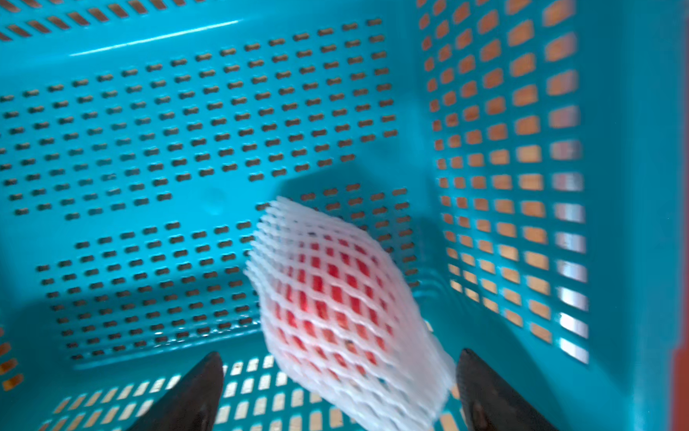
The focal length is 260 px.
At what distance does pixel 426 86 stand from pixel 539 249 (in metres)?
0.10

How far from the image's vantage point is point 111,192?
0.17 metres

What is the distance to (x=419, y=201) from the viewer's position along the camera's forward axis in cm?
17.6

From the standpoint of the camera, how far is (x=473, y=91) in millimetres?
124

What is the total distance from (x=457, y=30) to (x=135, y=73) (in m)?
0.19

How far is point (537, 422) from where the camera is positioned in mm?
64

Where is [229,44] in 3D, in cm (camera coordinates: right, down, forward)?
(-7.0, -9.6, 15.7)

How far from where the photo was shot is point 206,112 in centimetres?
16.2

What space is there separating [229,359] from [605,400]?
0.632 ft

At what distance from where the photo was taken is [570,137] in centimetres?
8.8

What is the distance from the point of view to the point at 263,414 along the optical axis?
0.14 meters

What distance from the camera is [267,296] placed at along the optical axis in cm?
13.3

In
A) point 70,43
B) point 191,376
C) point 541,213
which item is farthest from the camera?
point 70,43

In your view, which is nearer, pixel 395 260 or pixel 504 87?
pixel 504 87

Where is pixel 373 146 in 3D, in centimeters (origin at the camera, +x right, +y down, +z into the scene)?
(1.9, -4.2, 17.0)

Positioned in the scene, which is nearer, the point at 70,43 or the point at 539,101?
the point at 539,101

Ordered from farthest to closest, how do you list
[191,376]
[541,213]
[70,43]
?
[70,43]
[541,213]
[191,376]

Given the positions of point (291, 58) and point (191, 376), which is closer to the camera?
point (191, 376)

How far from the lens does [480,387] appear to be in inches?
3.22

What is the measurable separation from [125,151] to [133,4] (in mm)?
76

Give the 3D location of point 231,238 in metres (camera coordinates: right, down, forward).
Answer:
(-0.077, 0.014, 0.175)

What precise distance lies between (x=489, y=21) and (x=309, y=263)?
12.4 cm

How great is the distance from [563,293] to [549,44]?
0.278ft
